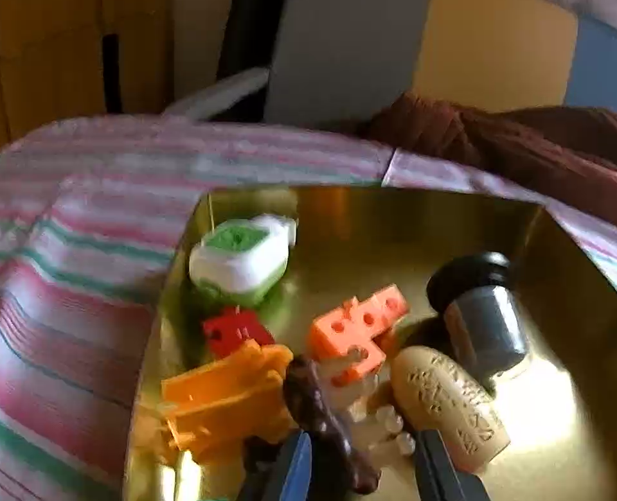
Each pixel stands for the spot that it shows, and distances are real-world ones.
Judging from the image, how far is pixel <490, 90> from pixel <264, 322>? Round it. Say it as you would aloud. ninety-one centimetres
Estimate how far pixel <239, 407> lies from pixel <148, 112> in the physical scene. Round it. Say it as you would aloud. one hundred thirty-seven centimetres
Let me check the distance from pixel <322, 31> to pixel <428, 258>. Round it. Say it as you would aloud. eighty-seven centimetres
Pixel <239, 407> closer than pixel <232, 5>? yes
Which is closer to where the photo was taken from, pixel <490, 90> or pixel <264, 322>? pixel <264, 322>
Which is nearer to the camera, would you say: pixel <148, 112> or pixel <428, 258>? pixel <428, 258>
